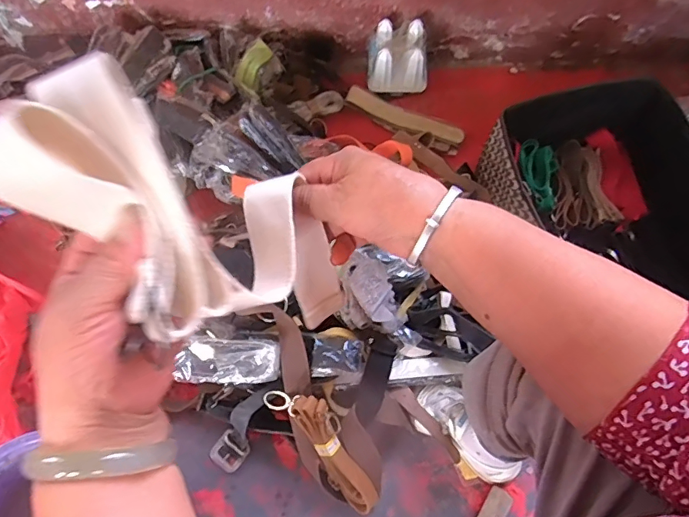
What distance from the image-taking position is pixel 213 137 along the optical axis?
30.78 inches

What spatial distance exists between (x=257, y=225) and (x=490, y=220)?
0.150m

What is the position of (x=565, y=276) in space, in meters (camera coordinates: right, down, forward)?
(0.130, 0.011, 0.283)

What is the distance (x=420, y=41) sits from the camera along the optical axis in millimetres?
985

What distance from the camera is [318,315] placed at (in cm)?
36.5

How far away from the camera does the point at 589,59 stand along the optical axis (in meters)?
1.117

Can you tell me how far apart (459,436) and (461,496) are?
126 mm

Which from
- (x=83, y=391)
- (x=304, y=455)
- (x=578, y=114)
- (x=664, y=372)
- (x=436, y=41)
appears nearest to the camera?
(x=83, y=391)

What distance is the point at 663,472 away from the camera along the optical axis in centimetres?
27.9

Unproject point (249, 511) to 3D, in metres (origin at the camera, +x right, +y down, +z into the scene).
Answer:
(-0.148, 0.393, 0.717)

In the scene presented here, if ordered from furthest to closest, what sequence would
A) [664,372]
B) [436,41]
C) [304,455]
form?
[436,41] → [304,455] → [664,372]

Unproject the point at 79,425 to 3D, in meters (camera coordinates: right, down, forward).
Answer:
(-0.132, 0.083, 0.229)

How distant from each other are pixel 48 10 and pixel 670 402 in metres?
1.256

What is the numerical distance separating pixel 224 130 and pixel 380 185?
22.31 inches

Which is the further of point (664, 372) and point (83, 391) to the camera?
point (664, 372)

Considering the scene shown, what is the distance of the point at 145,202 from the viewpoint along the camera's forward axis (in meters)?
0.237

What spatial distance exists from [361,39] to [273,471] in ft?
2.912

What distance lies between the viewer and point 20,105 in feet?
0.648

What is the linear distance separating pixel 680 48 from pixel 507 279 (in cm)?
107.7

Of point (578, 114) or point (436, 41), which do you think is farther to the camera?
point (436, 41)

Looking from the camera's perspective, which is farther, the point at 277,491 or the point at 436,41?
the point at 436,41

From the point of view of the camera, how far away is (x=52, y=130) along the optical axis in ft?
0.688

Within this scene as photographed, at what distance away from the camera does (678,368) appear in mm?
269
